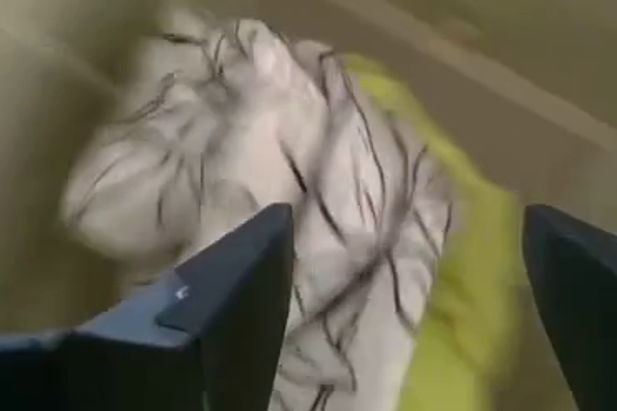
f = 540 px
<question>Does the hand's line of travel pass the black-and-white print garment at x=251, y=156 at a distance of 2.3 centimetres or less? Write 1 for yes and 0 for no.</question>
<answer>0</answer>
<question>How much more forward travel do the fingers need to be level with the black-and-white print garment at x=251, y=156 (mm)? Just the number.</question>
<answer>79</answer>
